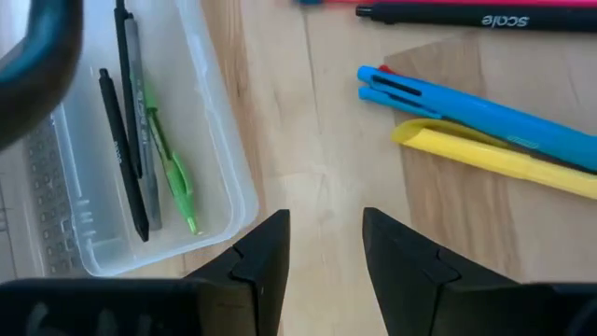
**Question:** Which way does the yellow pen @ (x=438, y=136) slide in the picture if it's pulled toward the green pen @ (x=181, y=186), right or left?
**Answer:** Left.

**Question:** One person says the grey pen @ (x=131, y=28) is left of the blue pen @ (x=423, y=98) in the camera view; another says right. Which word did the correct person use: left or right?
**Answer:** Left.

**Question:** To make the green pen @ (x=181, y=186)'s bounding box enclose the yellow pen @ (x=438, y=136) as well, do you extend it on the left or right side?
**Answer:** Right.

**Question:** When a scanner sweeps this picture from top to bottom, does it reach the blue pen @ (x=423, y=98) earlier than the green pen @ (x=181, y=186)?
**Answer:** Yes.

**Question:** If this photo were rotated 90 degrees counterclockwise, would the grey pen @ (x=131, y=28) end up below or above the blue pen @ (x=423, y=98)?
**Answer:** Below.

